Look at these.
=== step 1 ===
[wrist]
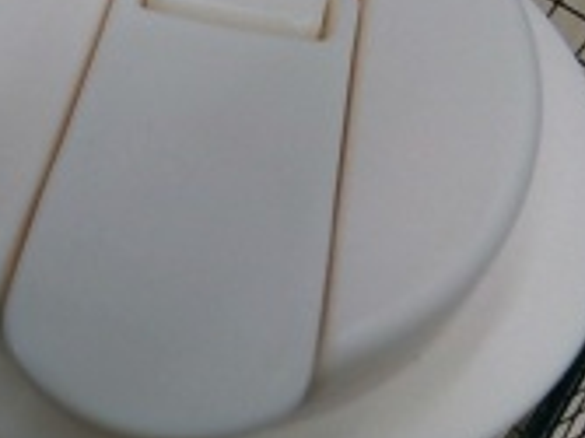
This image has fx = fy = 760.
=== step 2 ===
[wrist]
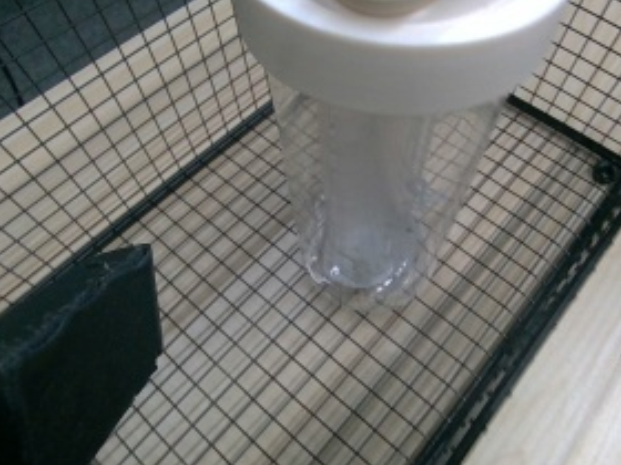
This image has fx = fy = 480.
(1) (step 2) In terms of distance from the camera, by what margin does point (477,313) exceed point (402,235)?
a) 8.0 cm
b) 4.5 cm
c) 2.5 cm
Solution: a
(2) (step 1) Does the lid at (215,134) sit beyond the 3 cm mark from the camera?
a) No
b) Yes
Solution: b
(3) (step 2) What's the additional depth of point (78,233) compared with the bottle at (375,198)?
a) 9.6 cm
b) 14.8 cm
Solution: b
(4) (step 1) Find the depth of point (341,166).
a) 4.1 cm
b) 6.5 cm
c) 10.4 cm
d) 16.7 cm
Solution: b
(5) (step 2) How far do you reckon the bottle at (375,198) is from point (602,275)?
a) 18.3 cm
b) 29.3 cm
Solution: a
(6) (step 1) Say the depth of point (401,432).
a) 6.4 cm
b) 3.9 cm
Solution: a
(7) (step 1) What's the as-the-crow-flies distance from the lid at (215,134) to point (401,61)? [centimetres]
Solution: 1.9 cm
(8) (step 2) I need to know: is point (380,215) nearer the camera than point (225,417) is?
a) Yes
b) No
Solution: a
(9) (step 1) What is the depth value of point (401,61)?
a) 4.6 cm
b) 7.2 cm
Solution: b
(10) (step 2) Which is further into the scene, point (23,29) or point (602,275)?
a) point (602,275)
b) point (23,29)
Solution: b
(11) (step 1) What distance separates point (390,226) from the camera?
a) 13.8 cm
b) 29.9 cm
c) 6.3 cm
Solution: c
